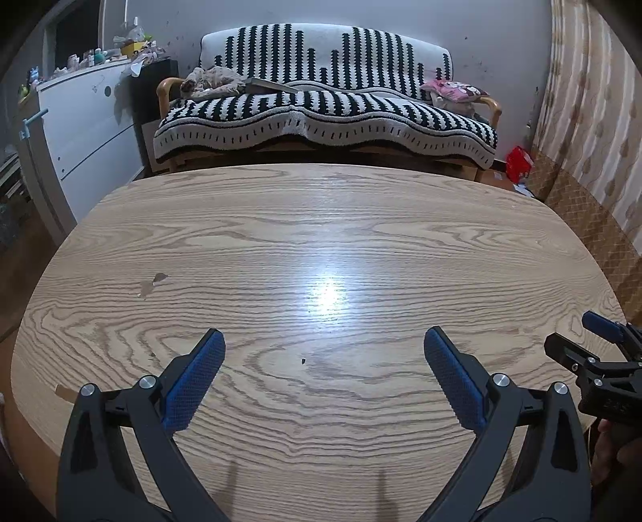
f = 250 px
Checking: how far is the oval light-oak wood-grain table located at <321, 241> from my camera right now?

Depth: 29.8 cm.

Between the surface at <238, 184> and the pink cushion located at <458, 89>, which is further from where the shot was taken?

The pink cushion located at <458, 89> is further away.

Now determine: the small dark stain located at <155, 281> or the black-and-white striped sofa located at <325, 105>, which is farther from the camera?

The black-and-white striped sofa is more distant.

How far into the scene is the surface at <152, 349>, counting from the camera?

18.3 cm or so.

